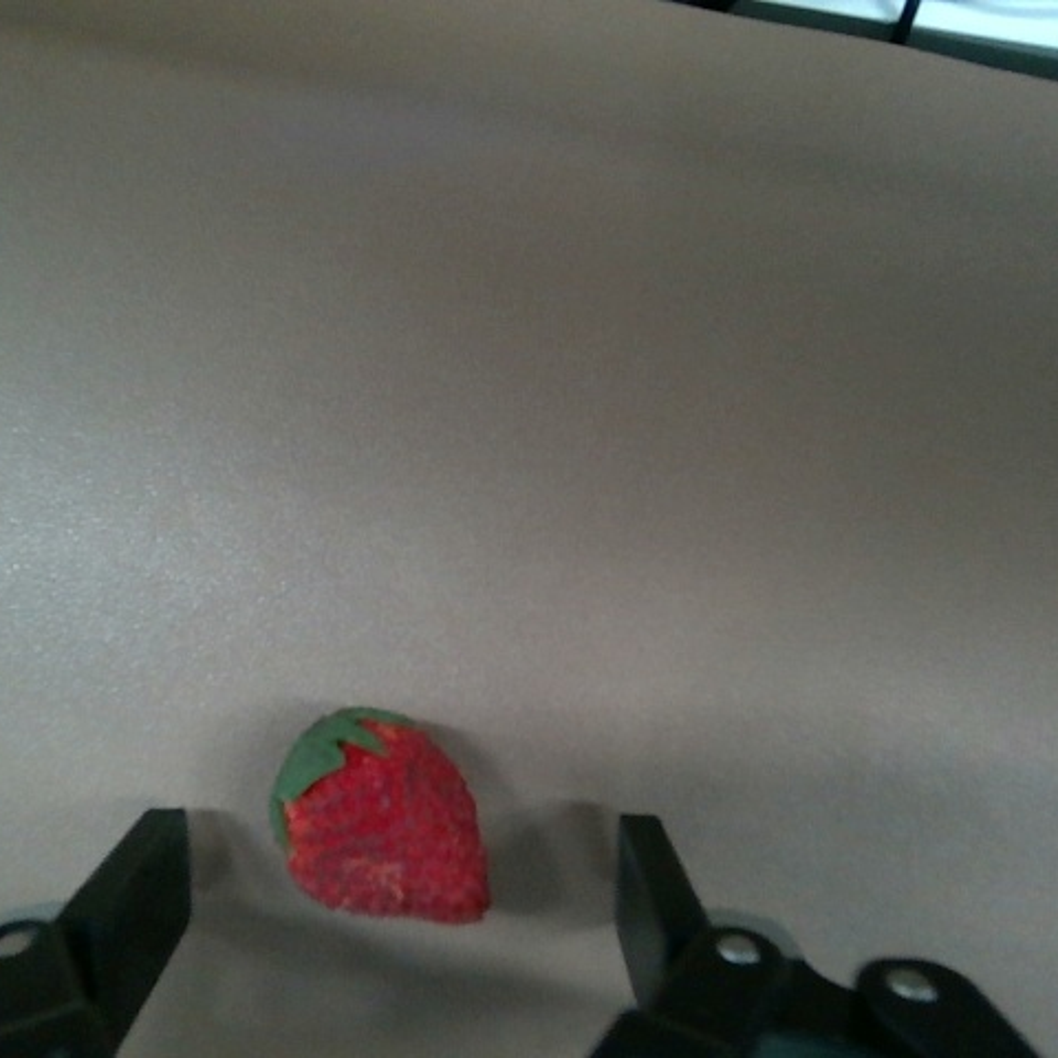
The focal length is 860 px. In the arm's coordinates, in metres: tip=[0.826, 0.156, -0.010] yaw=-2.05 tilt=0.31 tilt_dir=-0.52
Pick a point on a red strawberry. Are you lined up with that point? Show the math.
Red strawberry: pixel (369, 805)
Going straight down, the gripper lands at: (410, 842)
Offset right in the picture ≈ -0.006 m
Offset up in the picture ≈ 0.011 m
Picture right, in the arm's axes = (cos(yaw), sin(yaw)) = (cos(-2.05), sin(-2.05)) = (-0.461, -0.887)
Picture up, in the arm's axes = (-sin(yaw), cos(yaw)) = (0.887, -0.461)
Move = offset right × picture right + offset up × picture up = -0.006 × (-0.461, -0.887) + 0.011 × (0.887, -0.461) = (0.013, 0.000) m
Target = tip + move = (0.826, 0.156) + (0.013, 0.000) = (0.839, 0.156) m
Length of the move = √(0.013² + 0.000²) = 0.013 m
Lined up (within 0.02 m)? 0.013 < 0.02, so yes
